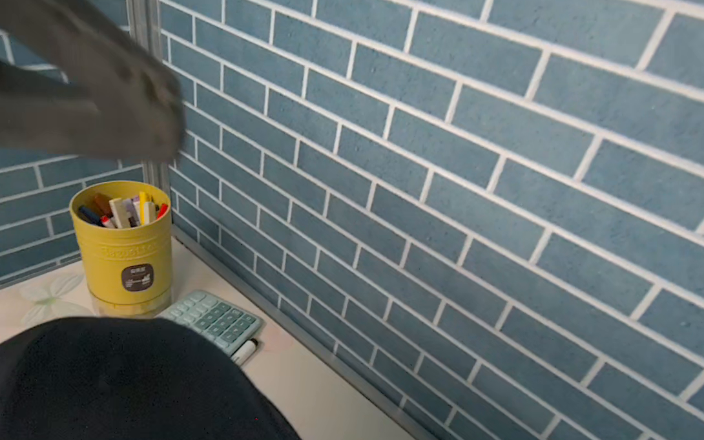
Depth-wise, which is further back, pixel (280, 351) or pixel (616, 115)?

Pixel (280, 351)

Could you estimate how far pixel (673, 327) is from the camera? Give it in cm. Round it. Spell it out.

Thirty-seven centimetres

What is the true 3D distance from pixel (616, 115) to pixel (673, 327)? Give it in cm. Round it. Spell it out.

Seventeen centimetres

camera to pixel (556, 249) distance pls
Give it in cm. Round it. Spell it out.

Forty-one centimetres

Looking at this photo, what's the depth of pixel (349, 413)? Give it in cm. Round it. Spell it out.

Fifty-five centimetres

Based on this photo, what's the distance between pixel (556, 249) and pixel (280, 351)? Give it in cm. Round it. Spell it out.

Thirty-nine centimetres

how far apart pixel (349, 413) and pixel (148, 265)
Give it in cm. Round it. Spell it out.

Thirty-two centimetres

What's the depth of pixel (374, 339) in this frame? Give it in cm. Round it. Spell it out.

Fifty-nine centimetres

